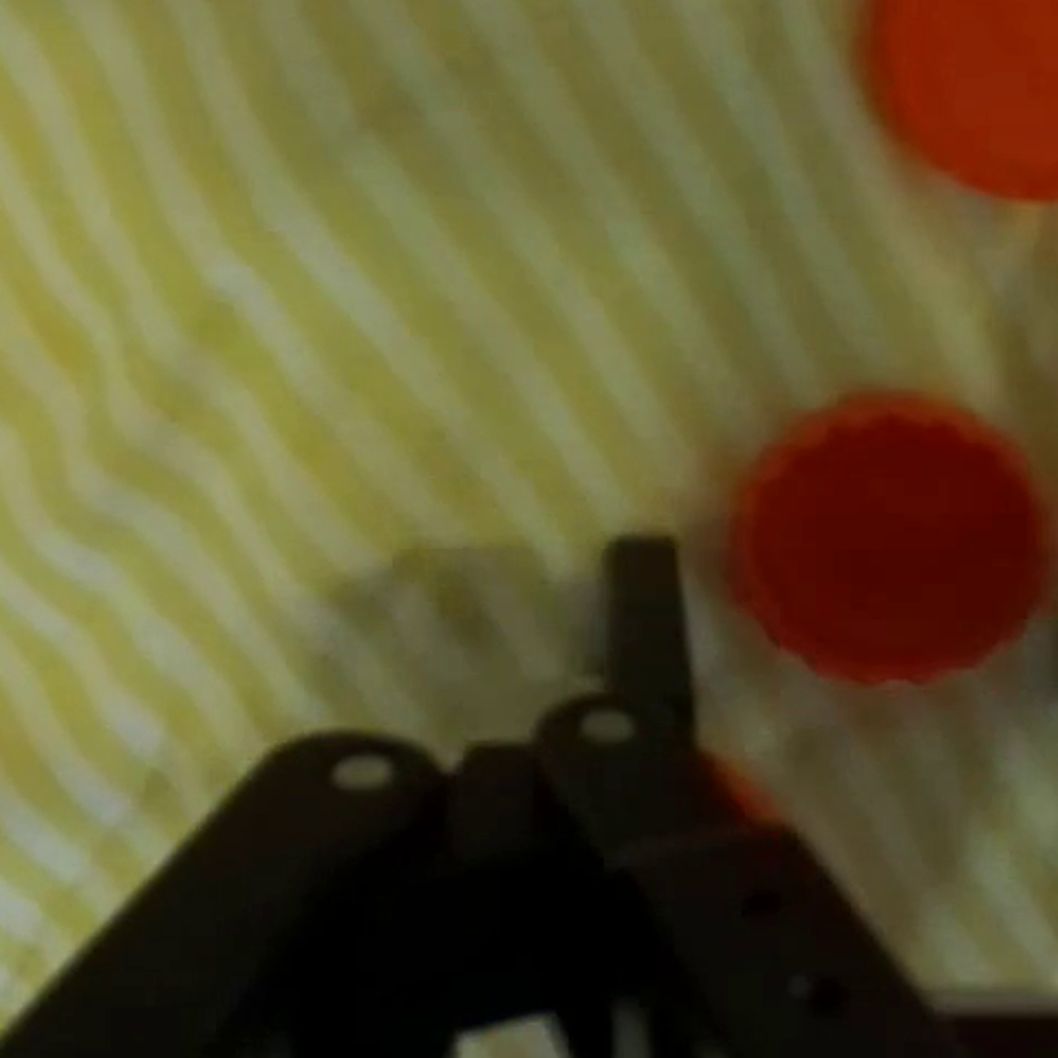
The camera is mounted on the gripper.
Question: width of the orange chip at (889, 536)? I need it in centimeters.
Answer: 2.9 centimeters

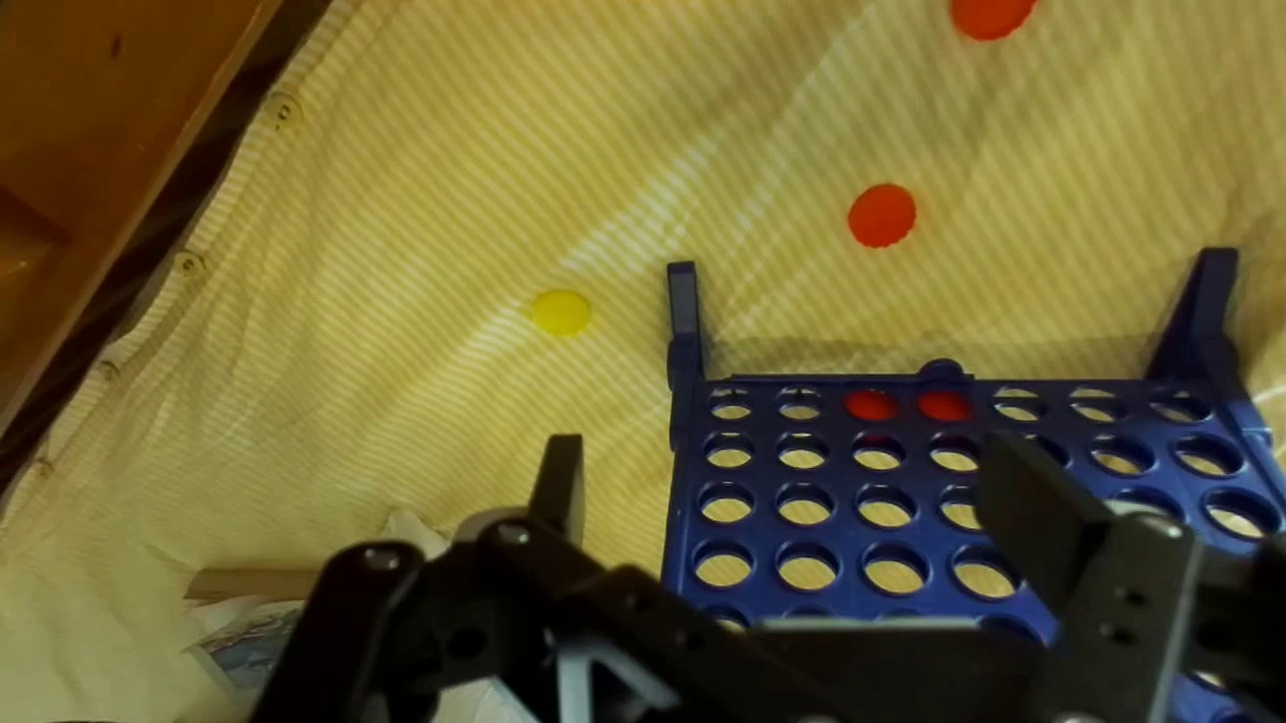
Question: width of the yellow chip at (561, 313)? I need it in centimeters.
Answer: 3.3 centimeters

